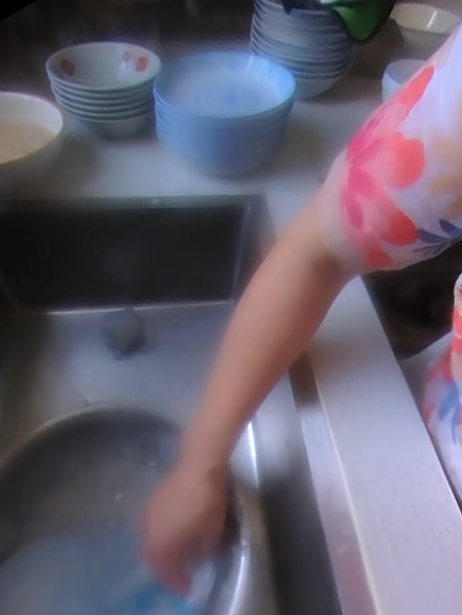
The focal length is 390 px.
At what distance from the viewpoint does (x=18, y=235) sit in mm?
512

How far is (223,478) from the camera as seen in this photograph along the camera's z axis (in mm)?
332

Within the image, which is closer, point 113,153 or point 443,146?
point 443,146

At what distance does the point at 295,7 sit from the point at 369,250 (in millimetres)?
476

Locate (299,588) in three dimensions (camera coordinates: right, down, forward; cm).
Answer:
(8.5, 34.8, 48.3)

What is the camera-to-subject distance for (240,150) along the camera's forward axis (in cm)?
53.0

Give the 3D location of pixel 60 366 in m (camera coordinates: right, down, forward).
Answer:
(-0.250, 0.086, 0.573)

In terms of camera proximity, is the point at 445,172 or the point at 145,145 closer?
the point at 445,172

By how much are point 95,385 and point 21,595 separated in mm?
248

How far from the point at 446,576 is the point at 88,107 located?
0.605 metres

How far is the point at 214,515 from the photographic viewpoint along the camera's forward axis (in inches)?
13.08

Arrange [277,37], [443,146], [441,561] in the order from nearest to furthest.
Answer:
[443,146] < [441,561] < [277,37]

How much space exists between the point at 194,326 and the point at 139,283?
11.6cm

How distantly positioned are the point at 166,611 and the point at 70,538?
0.378ft

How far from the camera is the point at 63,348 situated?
57.9 cm

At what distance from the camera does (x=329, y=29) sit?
0.552m

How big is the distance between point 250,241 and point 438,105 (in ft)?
1.263

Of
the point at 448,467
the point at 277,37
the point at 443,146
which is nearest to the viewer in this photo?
the point at 443,146

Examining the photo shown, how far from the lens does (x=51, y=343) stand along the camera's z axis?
0.589m

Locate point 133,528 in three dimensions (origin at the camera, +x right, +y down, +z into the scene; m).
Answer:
(-0.102, 0.232, 0.410)

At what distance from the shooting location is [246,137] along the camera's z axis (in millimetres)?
507

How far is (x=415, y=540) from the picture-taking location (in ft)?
0.931

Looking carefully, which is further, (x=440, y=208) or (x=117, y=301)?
(x=117, y=301)
